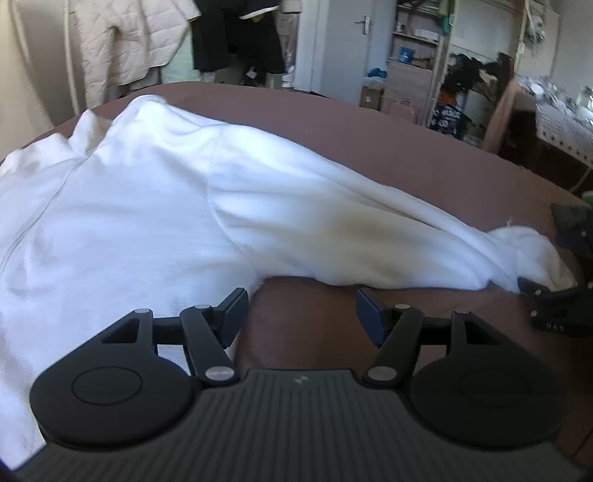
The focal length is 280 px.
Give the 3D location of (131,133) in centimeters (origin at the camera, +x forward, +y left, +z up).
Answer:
(33.4, 24.5, 15.6)

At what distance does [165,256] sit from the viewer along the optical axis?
20.7 cm

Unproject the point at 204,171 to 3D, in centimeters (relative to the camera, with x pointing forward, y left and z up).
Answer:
(29.4, 10.6, 7.7)

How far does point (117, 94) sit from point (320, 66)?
2264mm

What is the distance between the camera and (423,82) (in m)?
2.098

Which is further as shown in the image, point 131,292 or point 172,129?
point 172,129

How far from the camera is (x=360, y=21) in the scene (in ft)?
6.703

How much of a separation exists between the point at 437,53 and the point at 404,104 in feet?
2.090

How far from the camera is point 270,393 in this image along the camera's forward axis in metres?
0.054

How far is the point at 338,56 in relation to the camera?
237.7 centimetres

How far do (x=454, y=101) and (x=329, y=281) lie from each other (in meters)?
2.679

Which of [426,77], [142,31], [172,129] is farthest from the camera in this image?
[426,77]

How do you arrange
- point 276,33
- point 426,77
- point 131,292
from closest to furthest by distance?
point 131,292, point 276,33, point 426,77

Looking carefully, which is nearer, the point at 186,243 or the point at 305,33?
the point at 186,243

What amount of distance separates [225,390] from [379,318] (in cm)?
6.6

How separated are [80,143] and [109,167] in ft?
0.431

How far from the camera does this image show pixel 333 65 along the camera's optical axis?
8.093 feet

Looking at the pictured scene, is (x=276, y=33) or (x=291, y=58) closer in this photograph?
(x=276, y=33)

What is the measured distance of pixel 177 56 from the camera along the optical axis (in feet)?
3.098

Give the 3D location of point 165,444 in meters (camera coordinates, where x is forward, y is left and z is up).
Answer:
(0.041, 0.028, -0.042)

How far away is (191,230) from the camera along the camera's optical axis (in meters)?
0.230

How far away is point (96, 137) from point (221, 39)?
1044 mm

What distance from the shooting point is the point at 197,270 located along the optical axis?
0.198 m
